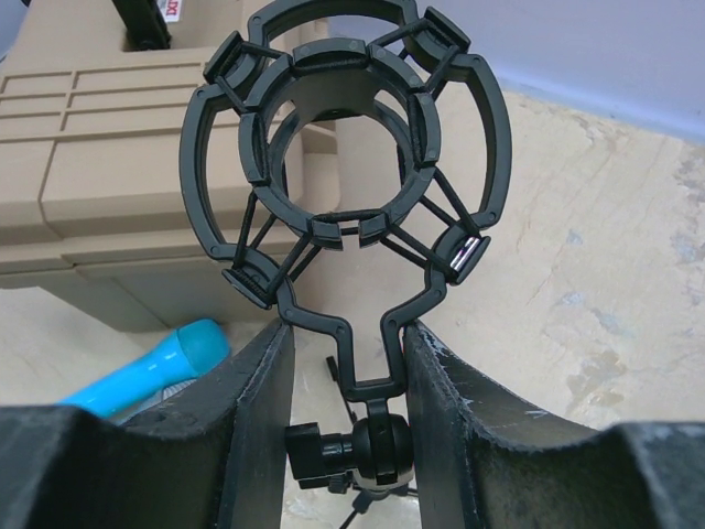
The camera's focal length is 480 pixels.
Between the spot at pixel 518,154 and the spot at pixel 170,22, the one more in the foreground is the spot at pixel 170,22.
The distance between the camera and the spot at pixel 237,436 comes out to 7 cm.
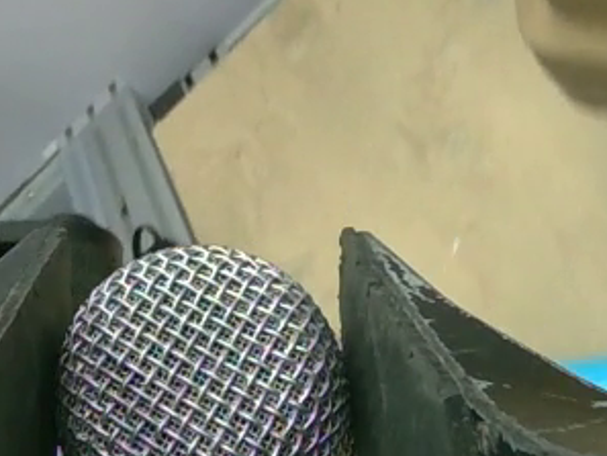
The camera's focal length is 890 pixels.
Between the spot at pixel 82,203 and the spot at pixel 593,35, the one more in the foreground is the spot at pixel 593,35.
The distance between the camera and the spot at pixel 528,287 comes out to 45 cm.
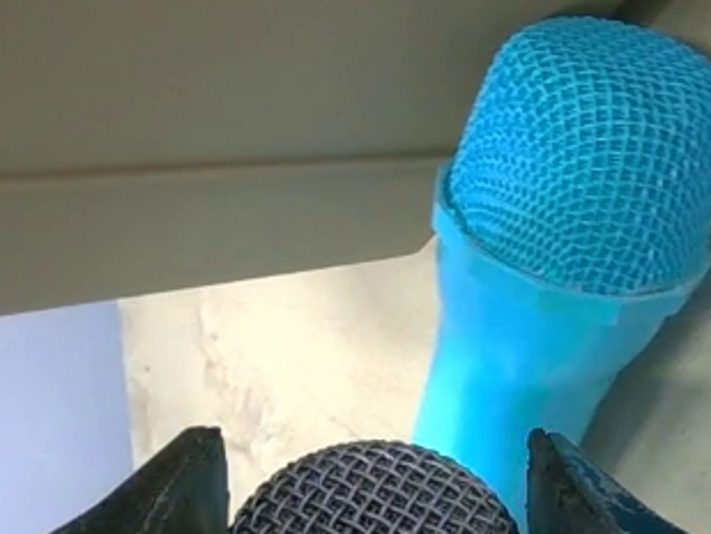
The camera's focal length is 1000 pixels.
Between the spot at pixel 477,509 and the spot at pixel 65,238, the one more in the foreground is the spot at pixel 477,509.
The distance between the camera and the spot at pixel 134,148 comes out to 17 cm.
